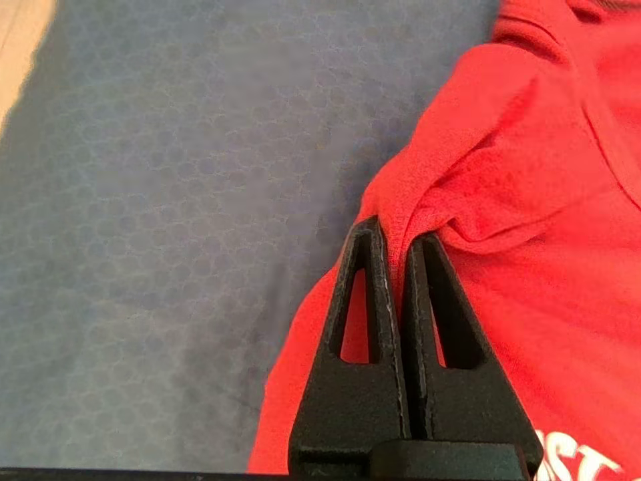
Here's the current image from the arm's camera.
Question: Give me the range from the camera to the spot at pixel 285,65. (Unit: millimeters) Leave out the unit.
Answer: 169

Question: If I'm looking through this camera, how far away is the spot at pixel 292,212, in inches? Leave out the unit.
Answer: 6.5

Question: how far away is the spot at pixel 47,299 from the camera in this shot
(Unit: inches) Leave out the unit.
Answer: 6.3

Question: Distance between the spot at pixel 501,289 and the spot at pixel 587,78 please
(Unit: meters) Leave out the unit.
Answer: 0.081

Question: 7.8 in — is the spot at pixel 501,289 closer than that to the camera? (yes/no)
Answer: Yes

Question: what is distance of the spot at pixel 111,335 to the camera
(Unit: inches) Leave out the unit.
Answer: 6.3

